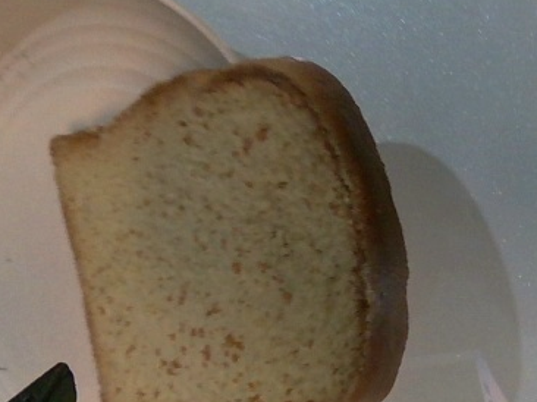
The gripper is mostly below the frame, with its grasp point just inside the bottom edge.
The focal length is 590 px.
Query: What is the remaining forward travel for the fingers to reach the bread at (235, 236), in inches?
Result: Approximately 2.8 in.
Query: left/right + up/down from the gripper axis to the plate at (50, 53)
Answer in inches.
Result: It's 3.9 in left and 0.8 in up.
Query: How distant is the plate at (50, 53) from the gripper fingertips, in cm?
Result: It measures 20.6 cm.
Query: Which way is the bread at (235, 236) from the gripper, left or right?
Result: Left, as far as I can tell.
